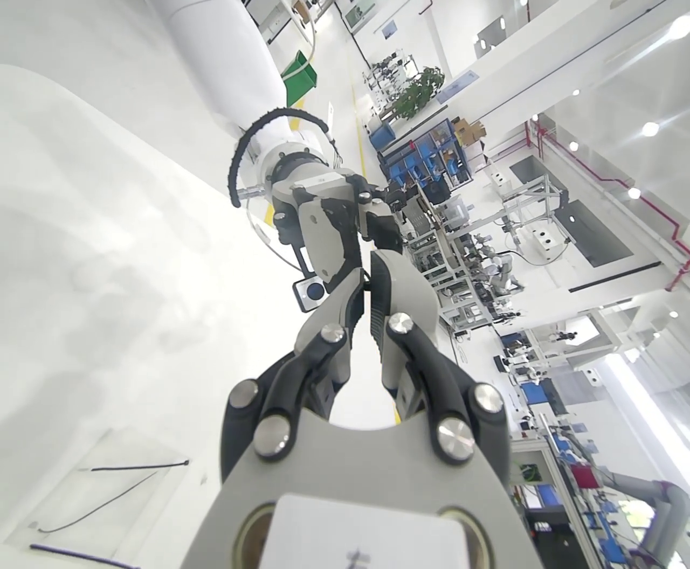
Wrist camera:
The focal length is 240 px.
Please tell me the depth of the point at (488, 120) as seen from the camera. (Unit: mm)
5018 mm
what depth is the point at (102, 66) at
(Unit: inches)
45.8 in
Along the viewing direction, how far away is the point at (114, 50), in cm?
124.3 cm
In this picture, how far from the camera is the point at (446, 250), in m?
4.153 m
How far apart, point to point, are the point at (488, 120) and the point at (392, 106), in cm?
208.0 cm
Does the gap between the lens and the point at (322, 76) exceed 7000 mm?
no
